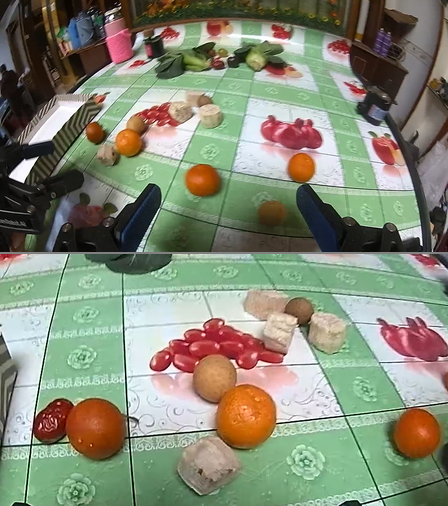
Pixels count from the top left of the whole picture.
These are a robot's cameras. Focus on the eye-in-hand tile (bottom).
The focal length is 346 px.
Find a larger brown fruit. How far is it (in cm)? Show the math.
Position in the image: (214, 377)
Edge pixels: (196, 394), (230, 360)
Apparent size = sqrt((230 - 196)^2 + (394 - 360)^2) = 48 px
Real size: about 2.8 cm
Depth = focal length * real size / apparent size = 346 * 2.8 / 48 = 20.2 cm
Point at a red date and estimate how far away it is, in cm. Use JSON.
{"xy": [53, 419], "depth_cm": 17.8}
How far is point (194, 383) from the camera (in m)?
0.205
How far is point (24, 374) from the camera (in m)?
0.219
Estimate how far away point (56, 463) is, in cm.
17.9
